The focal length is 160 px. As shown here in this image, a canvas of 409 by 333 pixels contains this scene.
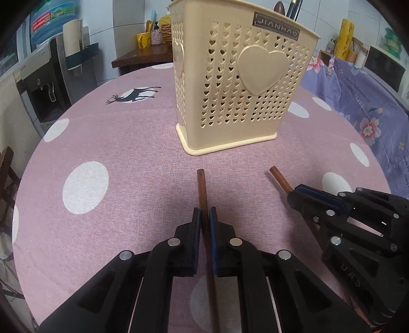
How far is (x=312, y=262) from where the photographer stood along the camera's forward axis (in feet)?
0.346

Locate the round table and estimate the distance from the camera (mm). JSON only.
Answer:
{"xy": [127, 153], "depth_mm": 168}

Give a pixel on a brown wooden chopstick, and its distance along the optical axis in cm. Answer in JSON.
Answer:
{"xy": [201, 189], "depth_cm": 14.1}

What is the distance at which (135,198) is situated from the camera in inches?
5.38

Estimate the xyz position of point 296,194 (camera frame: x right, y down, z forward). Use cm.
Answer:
(7.9, 1.9, 11.9)

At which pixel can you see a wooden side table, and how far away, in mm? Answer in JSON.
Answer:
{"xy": [143, 56], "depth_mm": 507}

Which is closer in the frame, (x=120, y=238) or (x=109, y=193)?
(x=120, y=238)

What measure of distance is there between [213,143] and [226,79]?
0.076 meters

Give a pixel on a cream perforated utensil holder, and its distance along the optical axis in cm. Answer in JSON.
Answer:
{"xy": [240, 85], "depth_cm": 11.6}

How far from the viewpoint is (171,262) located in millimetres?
68

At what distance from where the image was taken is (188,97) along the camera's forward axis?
0.118m

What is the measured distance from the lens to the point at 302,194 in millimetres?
113

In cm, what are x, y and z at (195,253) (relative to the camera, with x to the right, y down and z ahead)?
(-0.5, 4.2, 7.4)

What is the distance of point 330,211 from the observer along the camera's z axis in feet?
0.278

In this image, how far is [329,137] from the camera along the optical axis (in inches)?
9.08

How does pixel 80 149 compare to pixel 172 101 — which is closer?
pixel 80 149

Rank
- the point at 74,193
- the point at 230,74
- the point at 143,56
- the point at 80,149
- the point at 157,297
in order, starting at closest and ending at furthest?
the point at 157,297 → the point at 230,74 → the point at 74,193 → the point at 80,149 → the point at 143,56

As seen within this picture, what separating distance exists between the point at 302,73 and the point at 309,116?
189mm

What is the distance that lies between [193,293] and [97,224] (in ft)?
0.345

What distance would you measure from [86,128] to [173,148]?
16.2 cm

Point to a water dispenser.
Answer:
(43, 86)

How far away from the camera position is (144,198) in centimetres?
13.8

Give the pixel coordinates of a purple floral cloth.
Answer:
(362, 102)
